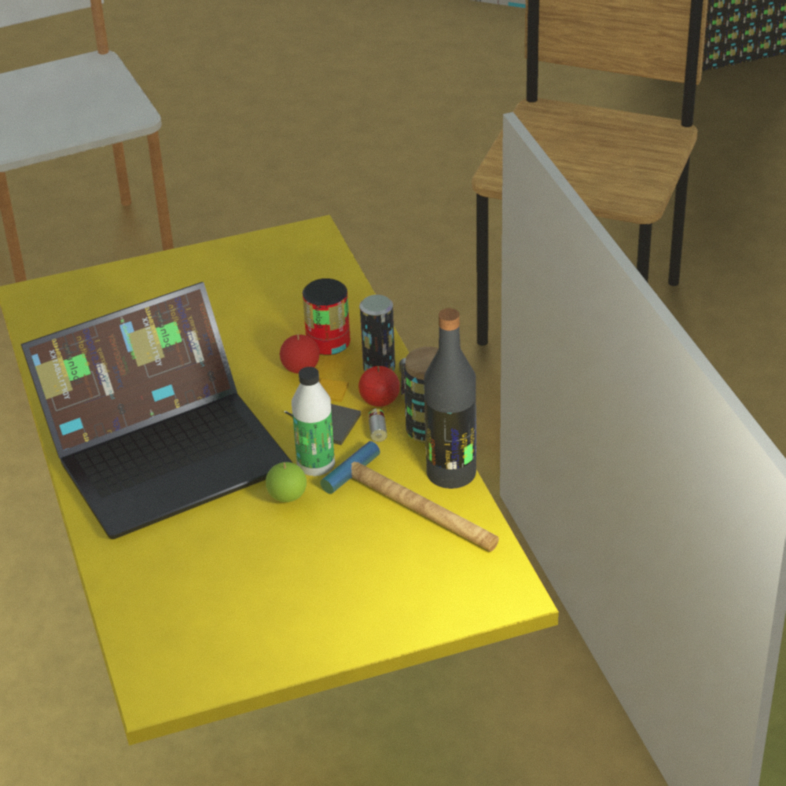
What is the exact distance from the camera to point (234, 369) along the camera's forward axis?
292.7 cm

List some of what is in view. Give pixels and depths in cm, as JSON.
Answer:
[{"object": "can", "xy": [327, 314], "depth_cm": 289.1}]

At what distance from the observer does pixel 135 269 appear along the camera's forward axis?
315.6 cm

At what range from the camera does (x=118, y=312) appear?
2769 mm

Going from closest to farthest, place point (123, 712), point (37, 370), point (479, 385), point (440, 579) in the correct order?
point (123, 712) → point (440, 579) → point (37, 370) → point (479, 385)

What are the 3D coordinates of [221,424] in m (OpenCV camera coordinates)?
(-0.271, 0.050, 2.801)

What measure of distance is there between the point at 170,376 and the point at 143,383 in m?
0.046

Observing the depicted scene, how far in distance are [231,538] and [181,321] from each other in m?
0.391

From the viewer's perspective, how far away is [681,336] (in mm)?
2749

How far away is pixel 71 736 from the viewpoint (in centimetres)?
340.3

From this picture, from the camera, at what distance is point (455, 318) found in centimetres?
251.7

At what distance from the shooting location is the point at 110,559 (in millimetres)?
2594

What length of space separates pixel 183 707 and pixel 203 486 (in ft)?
1.383

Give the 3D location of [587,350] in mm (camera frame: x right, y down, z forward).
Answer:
(344, -76, 3140)

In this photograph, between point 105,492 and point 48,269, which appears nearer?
point 105,492

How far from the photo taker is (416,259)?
458.5 centimetres

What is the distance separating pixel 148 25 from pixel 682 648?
329.3 centimetres

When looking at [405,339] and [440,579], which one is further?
[405,339]
